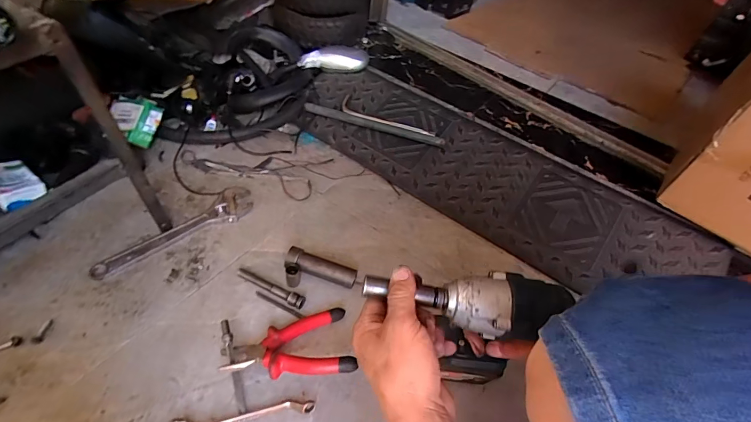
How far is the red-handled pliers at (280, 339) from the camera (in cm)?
56.4
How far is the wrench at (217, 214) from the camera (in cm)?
69.6
